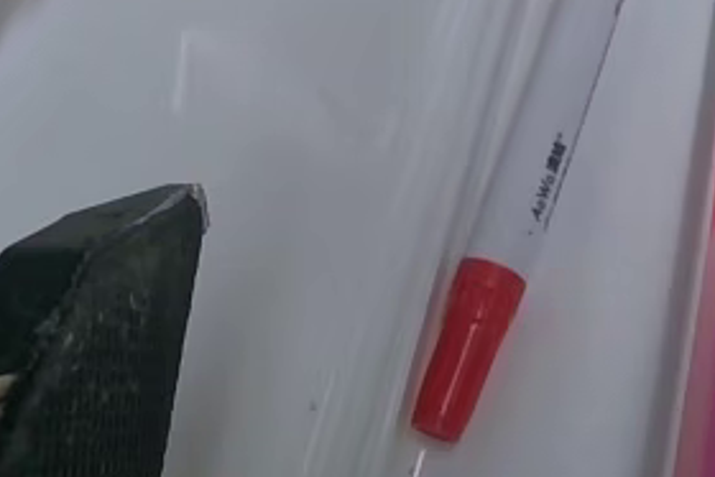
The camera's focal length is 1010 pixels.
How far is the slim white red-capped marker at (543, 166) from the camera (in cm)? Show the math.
Real size ≈ 1.3 cm
Edges: (505, 152), (565, 174)
Apparent size = √((565 − 505)² + (174 − 152)²) = 64 px
Distance = focal length × real size ÷ apparent size = 1010 × 1.3 ÷ 64 = 20.5 cm
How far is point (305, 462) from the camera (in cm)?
17.9
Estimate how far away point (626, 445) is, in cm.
18.1
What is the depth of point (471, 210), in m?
0.20
